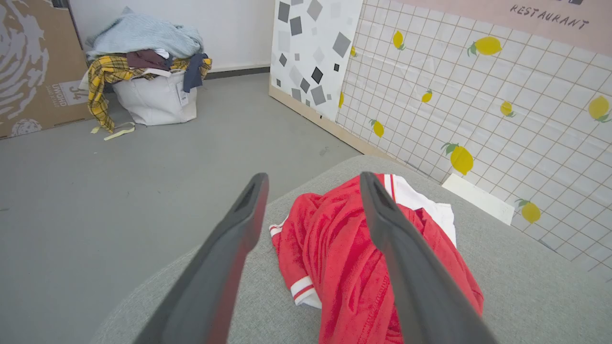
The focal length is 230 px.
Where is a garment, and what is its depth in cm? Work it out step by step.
Pixel: (136, 32)
Opposite edges: (98, 33), (197, 31)
Apparent span = sqrt((197 - 98)^2 + (33 - 31)^2) = 99 px
Real span ≈ 39.6 cm
Distance = focal length * real span / apparent span = 230 * 39.6 / 99 = 92.0 cm
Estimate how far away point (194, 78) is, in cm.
105.5
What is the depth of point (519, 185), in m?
0.726
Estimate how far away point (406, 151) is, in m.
0.968
